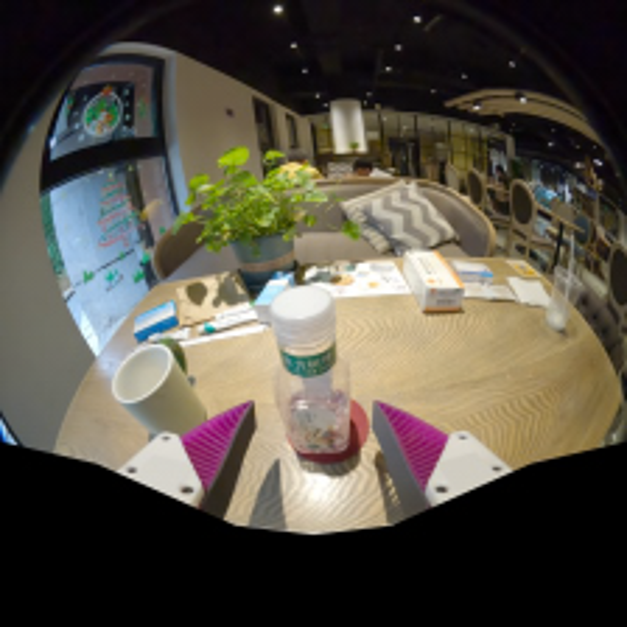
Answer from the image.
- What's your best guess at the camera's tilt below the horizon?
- 36 deg
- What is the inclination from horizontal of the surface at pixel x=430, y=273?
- 1 deg
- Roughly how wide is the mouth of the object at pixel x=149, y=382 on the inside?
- 3 inches
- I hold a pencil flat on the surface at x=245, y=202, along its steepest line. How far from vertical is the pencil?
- 24 deg
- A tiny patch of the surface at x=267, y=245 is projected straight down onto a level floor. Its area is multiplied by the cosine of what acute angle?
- 85 deg
